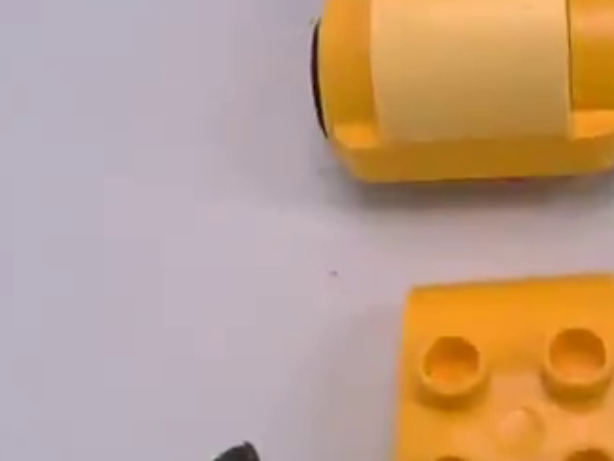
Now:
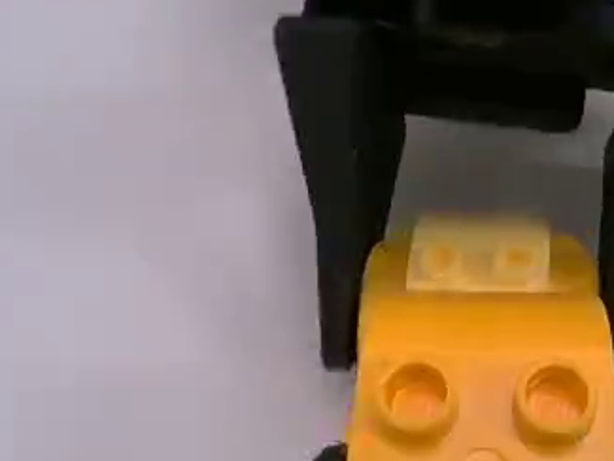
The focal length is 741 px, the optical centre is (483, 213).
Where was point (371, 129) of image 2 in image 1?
moved
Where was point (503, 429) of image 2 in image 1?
moved
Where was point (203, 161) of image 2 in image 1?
out of view
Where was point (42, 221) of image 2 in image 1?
out of view
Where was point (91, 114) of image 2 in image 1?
out of view
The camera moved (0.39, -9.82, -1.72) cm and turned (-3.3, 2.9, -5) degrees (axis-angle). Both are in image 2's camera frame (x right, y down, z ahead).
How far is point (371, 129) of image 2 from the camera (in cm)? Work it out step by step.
Same point in image 1: it moved, so can't triangulate
Depth by eye ≈ 16.7 cm
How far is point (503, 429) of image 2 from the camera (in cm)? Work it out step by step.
Same point in image 1: it moved, so can't triangulate
Depth by eye ≈ 8.7 cm
